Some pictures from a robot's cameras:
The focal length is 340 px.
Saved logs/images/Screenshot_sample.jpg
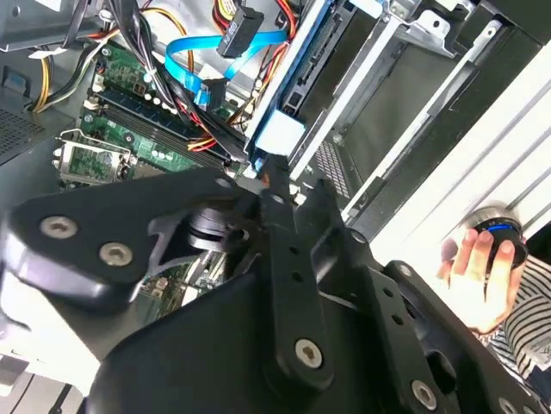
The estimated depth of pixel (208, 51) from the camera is 32.9 centimeters.
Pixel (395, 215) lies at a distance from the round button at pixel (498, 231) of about 25.8 centimeters.
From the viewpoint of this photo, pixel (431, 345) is 9.8 centimeters away.
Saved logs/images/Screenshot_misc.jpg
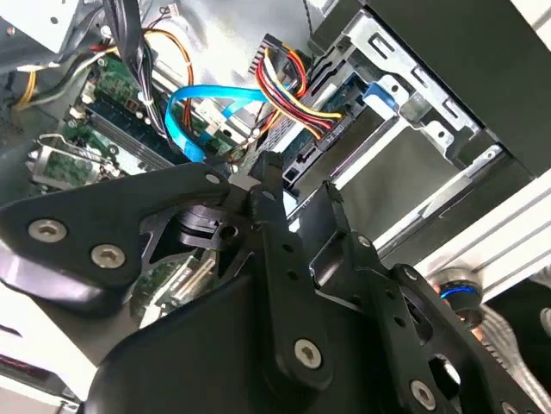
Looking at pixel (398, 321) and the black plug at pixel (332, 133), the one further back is the black plug at pixel (332, 133).
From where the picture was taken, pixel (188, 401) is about 5.3 centimeters away.
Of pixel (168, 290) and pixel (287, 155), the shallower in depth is pixel (287, 155).
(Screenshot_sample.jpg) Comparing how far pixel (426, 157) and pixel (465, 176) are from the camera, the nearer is pixel (426, 157).
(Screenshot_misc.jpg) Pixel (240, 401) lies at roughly 5.7 centimeters from the camera.
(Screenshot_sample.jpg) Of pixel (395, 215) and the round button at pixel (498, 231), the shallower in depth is pixel (395, 215).
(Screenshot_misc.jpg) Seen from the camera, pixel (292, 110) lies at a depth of 17.7 centimeters.
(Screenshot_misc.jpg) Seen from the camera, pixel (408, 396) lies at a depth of 6.4 centimeters.
